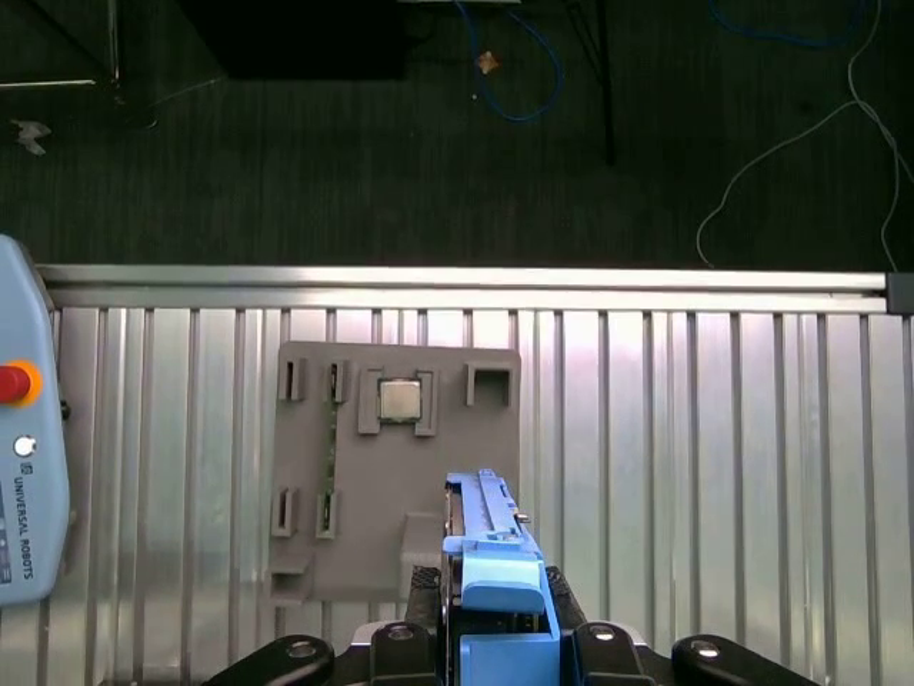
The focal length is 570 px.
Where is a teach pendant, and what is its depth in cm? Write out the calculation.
Pixel: (22, 472)
Endpoints: (34, 267), (34, 602)
Apparent span = 602 - 267 = 335 px
Physical span: about 26.6 cm
Distance from the camera = focal length * physical span / apparent span = 570 * 26.6 / 335 = 45.3 cm
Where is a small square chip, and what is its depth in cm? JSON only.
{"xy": [403, 400], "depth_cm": 46.8}
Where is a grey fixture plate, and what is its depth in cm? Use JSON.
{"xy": [394, 472], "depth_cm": 47.6}
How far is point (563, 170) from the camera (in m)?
1.337
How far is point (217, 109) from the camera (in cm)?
131.9
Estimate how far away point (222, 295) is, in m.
0.489
